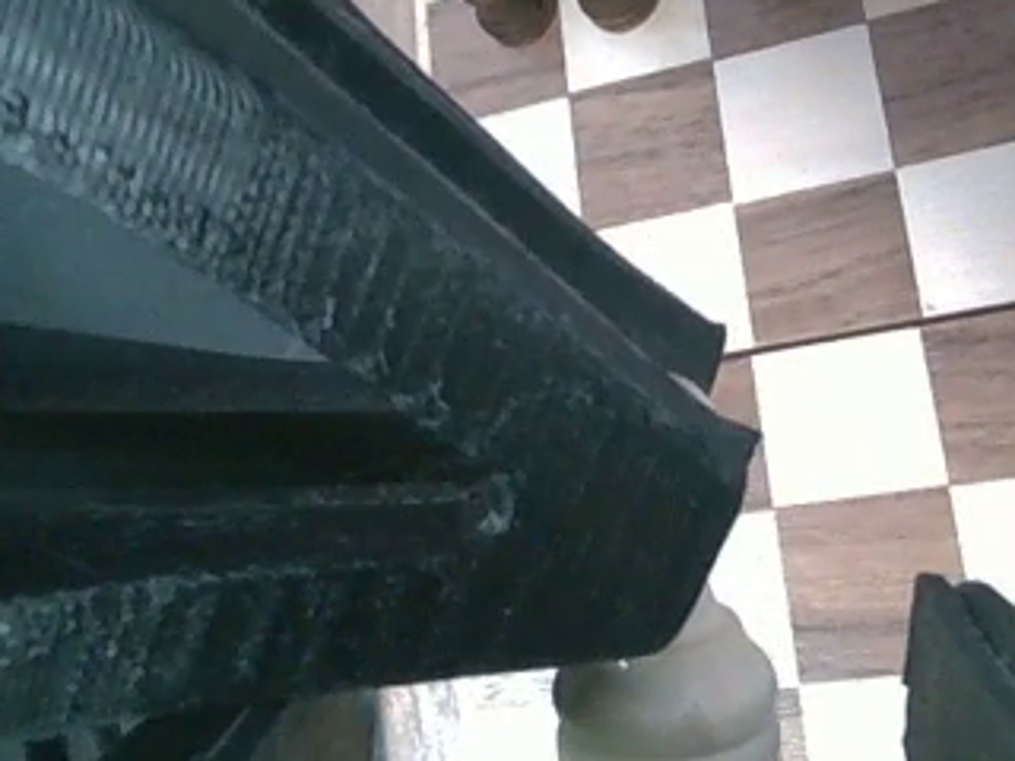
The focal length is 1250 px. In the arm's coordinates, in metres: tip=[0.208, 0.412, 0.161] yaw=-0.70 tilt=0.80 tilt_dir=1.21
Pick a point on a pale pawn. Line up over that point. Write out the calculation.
Pale pawn: at (667, 730)
Going straight down, the gripper lands at: (638, 651)
Error right in the image ≈ 0.006 m
Error up in the image ≈ -0.004 m
Image right, in the arm's axes = (cos(yaw), sin(yaw)) = (cos(-0.70), sin(-0.70)) = (0.765, -0.644)
Image up, in the arm's axes = (-sin(yaw), cos(yaw)) = (0.644, 0.765)
Move = error right * image right + error up * image up = 0.006 * (0.765, -0.644) + (-0.004) * (0.644, 0.765) = (0.002, -0.007) m
Goal = tip + move = (0.208, 0.412) + (0.002, -0.007) = (0.210, 0.405) m
Distance to move = sqrt(0.002^2 + (-0.007)^2) = 0.007 m
Already lined up (within 0.02 m)? 0.007 < 0.02, so yes
